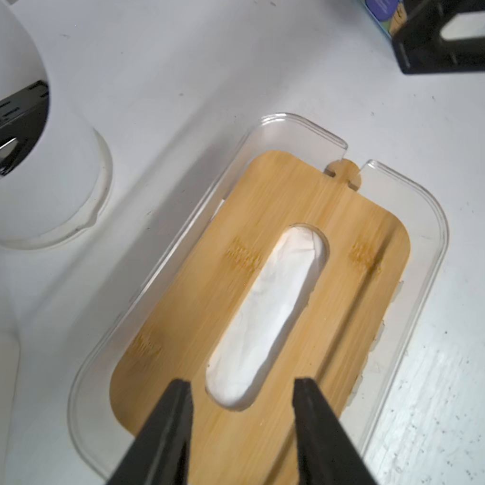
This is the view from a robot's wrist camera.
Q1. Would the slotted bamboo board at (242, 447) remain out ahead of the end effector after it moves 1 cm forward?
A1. Yes

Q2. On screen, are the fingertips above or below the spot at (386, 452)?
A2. Above

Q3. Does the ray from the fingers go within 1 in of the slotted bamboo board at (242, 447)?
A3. No

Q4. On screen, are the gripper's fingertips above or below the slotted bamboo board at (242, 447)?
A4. Above

